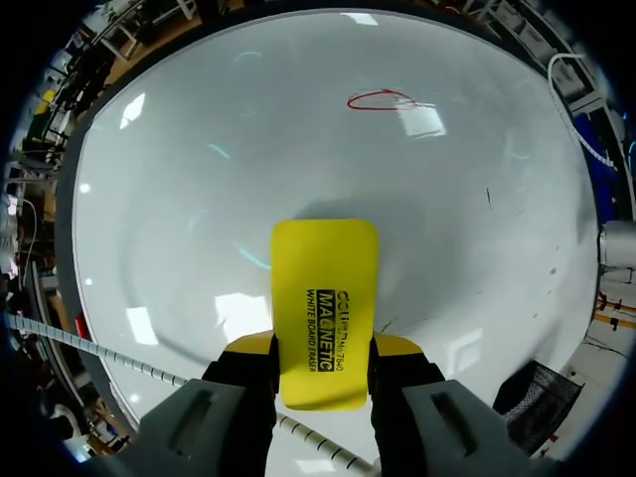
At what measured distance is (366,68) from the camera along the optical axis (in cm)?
11.9

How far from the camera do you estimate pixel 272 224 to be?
120 mm

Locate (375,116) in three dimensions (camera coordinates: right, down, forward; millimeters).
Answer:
(35, -85, 120)

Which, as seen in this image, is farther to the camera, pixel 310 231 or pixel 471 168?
pixel 471 168

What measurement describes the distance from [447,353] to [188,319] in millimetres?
191

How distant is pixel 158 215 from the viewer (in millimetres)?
120

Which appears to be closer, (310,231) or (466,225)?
(310,231)

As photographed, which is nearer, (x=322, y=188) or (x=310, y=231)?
(x=310, y=231)

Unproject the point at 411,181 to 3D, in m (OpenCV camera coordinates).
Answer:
(0.056, -0.039, 0.120)

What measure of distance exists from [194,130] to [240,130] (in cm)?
4.3

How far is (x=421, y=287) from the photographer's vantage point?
0.12 m

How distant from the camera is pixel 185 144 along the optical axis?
0.12 meters

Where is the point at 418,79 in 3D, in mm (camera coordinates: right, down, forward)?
(78, -134, 119)

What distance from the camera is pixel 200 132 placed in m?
0.12

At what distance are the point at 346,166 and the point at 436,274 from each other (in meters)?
0.09

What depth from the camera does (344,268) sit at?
0.09 metres

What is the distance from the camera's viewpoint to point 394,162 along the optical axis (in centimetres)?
12.0

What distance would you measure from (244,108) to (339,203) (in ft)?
0.32

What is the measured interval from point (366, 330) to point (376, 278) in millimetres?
24

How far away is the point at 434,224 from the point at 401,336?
0.07m

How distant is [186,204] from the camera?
0.395ft
